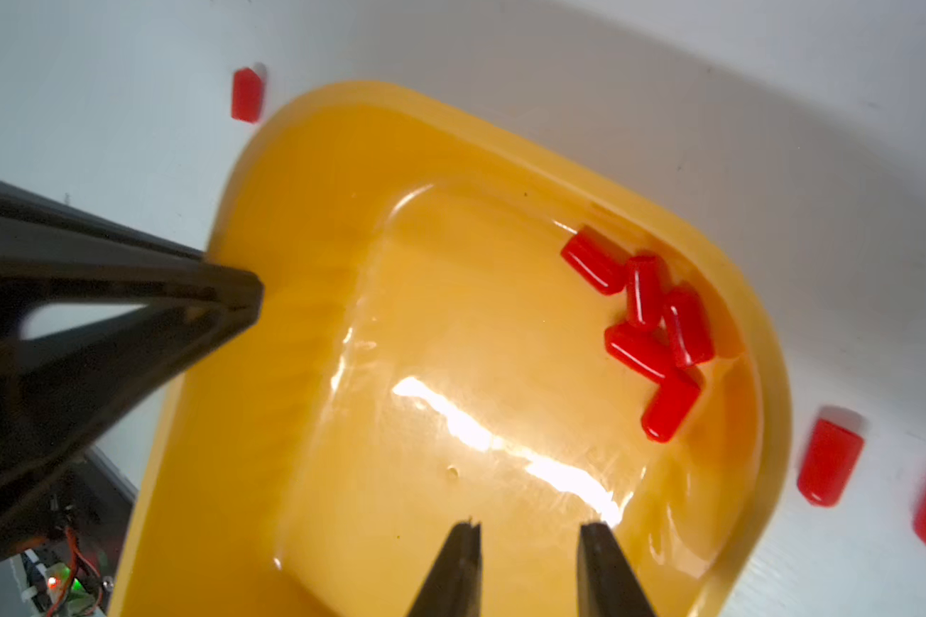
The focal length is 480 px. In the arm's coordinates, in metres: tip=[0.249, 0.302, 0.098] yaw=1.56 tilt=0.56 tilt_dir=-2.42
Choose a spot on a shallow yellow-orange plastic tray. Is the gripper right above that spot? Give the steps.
Shallow yellow-orange plastic tray: pixel (419, 397)
Going straight down, the gripper lands at: (609, 414)
Offset right in the image ≈ -0.081 m
Offset up in the image ≈ -0.003 m
Image right, in the arm's axes = (cos(yaw), sin(yaw)) = (cos(1.56), sin(1.56)) = (0.011, 1.000)
Image up, in the arm's axes = (-sin(yaw), cos(yaw)) = (-1.000, 0.011)
Move = offset right · image right + offset up · image up = -0.081 · (0.011, 1.000) + (-0.003) · (-1.000, 0.011) = (0.002, -0.081) m
New position = tip + move = (0.249, 0.302) + (0.002, -0.081) = (0.251, 0.221) m
Length of the move = √(0.002² + (-0.081)²) = 0.081 m
Lined up (within 0.02 m)? 0.081 ≥ 0.02, so no
